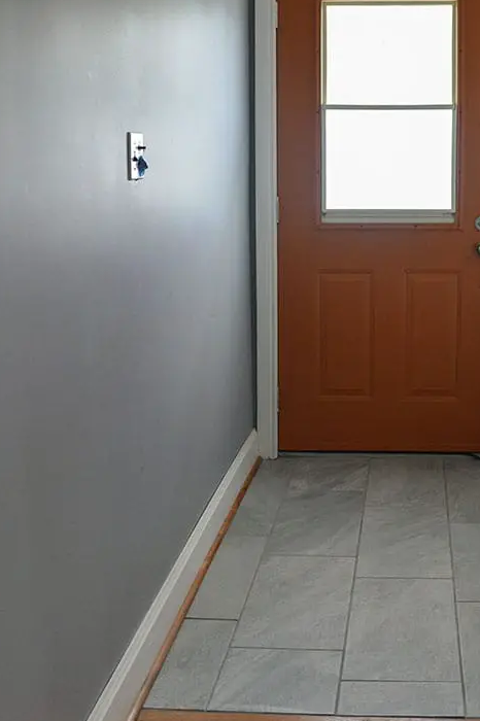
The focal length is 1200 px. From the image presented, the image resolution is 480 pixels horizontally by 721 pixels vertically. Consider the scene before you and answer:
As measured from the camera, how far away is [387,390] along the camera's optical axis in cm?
507

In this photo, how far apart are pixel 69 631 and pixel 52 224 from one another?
0.78 m

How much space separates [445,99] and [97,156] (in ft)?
8.83

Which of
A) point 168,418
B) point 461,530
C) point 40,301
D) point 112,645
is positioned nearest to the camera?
point 40,301

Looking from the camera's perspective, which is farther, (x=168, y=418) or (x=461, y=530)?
(x=461, y=530)

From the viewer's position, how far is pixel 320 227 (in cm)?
497

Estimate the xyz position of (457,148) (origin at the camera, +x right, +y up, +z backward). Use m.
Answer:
(0.89, 0.86, -4.83)

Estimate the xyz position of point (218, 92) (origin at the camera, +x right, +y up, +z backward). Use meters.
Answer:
(-0.07, 0.92, -4.07)

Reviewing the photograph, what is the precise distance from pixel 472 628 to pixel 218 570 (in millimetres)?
855

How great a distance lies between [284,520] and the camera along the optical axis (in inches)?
167

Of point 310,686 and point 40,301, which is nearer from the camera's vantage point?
point 40,301

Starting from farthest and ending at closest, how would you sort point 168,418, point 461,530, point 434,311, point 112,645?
point 434,311 → point 461,530 → point 168,418 → point 112,645

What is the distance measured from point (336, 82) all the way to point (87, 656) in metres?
3.04

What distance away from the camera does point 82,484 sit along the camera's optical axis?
2.40 m

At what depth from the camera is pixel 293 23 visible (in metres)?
4.85

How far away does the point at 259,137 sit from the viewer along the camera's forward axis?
4909 mm

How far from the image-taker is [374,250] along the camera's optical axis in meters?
4.97

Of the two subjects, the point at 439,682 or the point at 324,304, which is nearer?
the point at 439,682

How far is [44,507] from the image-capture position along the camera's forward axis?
2.15 meters

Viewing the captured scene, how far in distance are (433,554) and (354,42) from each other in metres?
2.16

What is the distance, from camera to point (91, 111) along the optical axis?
242 centimetres

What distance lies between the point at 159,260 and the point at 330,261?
2.00m

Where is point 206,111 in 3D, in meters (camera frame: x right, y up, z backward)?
(-0.11, 0.80, -3.82)
